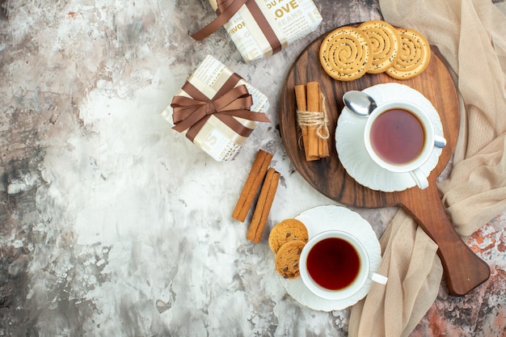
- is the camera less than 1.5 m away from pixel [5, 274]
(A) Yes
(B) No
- A
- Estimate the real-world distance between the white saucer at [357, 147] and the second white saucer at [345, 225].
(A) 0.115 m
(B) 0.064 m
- A
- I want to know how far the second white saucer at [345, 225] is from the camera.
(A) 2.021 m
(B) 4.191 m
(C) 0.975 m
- C
